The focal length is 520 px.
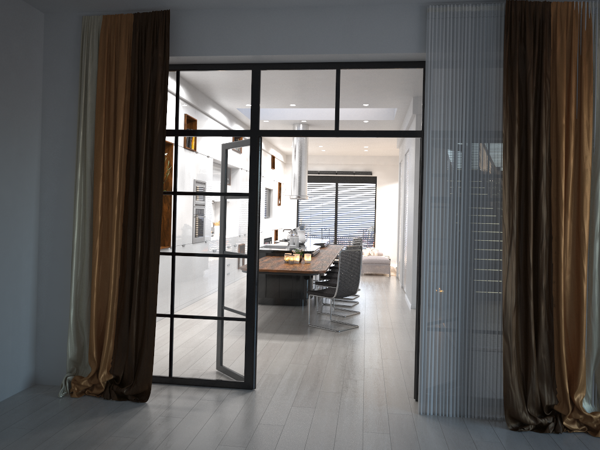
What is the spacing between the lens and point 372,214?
16.8m

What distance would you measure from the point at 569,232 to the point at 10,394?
14.3 feet

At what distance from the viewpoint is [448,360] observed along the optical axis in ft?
12.6

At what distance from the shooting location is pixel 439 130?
388cm

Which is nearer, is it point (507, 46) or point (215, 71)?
point (507, 46)

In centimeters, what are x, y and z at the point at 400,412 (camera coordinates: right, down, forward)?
(75, 150, 387)

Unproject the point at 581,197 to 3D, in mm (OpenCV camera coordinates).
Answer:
(1984, -96, 3660)

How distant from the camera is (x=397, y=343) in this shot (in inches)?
236

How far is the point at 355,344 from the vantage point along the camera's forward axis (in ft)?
19.3

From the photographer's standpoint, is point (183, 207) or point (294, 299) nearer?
point (183, 207)

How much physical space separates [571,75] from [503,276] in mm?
1518

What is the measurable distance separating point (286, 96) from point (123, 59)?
4.37 ft

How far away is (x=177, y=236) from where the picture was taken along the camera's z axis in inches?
173

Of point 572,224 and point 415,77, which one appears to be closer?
point 572,224

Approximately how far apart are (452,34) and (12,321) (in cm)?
400

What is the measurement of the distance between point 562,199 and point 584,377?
1.24 m

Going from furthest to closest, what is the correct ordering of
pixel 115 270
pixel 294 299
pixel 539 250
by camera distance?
1. pixel 294 299
2. pixel 115 270
3. pixel 539 250

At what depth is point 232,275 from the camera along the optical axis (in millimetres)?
4326

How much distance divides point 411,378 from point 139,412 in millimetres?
2372

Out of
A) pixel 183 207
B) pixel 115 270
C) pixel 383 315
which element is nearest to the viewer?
pixel 115 270

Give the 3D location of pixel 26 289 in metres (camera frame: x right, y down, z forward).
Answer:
(-2.20, 0.63, 4.17)

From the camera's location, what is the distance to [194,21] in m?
4.15

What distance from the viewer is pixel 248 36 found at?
4094mm
